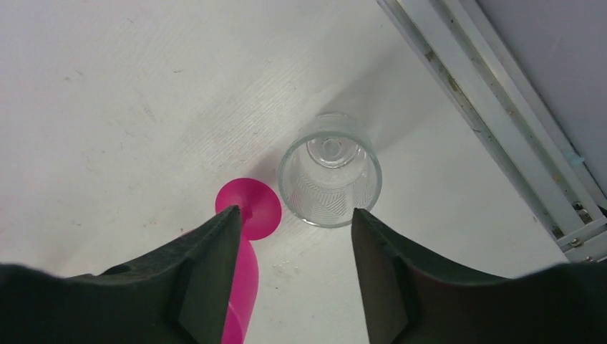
How much farther than pixel column 404, row 287 is pixel column 469, row 64 from the camera?
1: 67 centimetres 2: 37 centimetres 3: 21 centimetres 4: 12 centimetres
Answer:
3: 21 centimetres
How much farther than pixel column 313, row 200 is pixel column 274, row 62 from the camera?
1: 4 centimetres 2: 6 centimetres
Answer:
2: 6 centimetres
How much farther than pixel column 424, row 67 is pixel column 110, row 203 from the camera?
1: 3 centimetres 2: 5 centimetres 3: 2 centimetres 4: 8 centimetres
Answer:
4: 8 centimetres
Work out how far pixel column 285, row 84 is from the camera's viewpoint.
1: 30 centimetres 2: 15 centimetres
Answer:
1: 30 centimetres
Q: distance between pixel column 110, row 203 and pixel column 274, row 62?
1: 25 centimetres 2: 51 centimetres
Answer:
1: 25 centimetres
